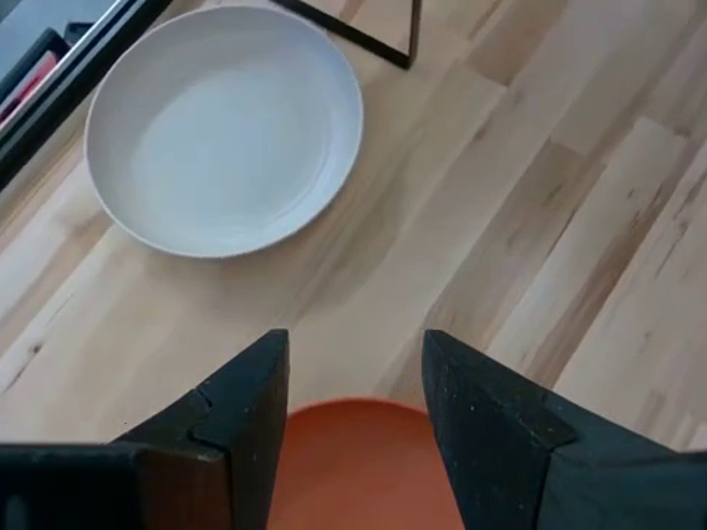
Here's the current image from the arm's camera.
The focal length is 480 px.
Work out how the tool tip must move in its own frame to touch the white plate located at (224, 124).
left 83mm / up 35mm / forward 285mm
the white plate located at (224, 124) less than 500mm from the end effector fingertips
yes
